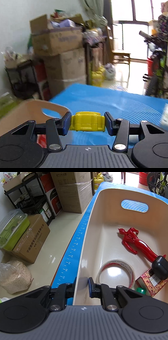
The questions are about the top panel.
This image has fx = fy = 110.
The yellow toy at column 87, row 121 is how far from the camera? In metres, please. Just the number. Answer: 0.12
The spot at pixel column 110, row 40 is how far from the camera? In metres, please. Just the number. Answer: 1.77
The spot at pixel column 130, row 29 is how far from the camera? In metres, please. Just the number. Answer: 2.48
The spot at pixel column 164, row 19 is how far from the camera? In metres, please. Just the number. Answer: 1.25
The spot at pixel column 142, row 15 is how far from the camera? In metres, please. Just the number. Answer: 2.15
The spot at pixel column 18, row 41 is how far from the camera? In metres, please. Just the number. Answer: 1.12
